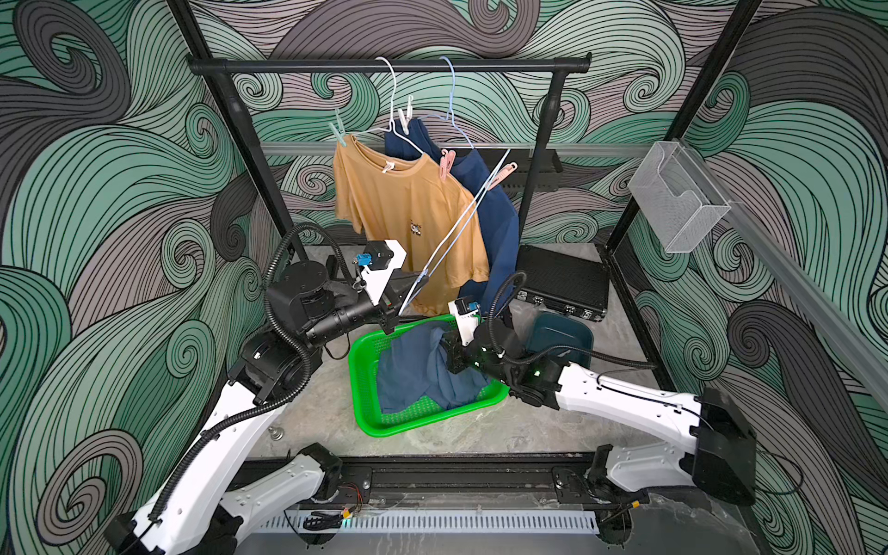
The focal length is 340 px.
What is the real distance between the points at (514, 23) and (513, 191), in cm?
37.8
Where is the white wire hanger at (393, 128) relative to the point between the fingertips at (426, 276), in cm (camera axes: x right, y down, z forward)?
-6.5, -27.7, 7.9
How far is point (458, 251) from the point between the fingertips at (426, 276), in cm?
17.4
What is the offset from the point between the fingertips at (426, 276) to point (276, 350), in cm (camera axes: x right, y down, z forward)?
-18.2, 9.0, -13.4
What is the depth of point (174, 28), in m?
0.728
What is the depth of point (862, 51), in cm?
54.0
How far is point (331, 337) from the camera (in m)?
0.469
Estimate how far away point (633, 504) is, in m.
0.704
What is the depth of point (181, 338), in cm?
74.9
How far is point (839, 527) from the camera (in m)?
0.569
